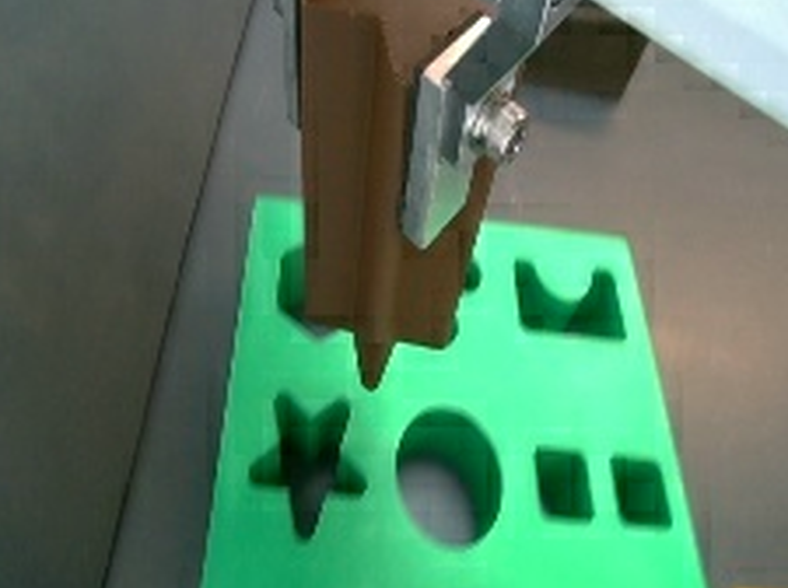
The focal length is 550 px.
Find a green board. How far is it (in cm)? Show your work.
Position in the image: (544, 404)
Endpoints: (221, 451), (684, 501)
Apparent span = √((684 − 221)² + (501 − 451)²) = 466 px
Physical span ≈ 22.8 cm
Depth = focal length × physical span ÷ apparent span = 550 × 22.8 ÷ 466 = 26.9 cm
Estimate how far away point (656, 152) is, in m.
0.443
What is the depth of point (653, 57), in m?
0.496
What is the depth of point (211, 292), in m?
0.361
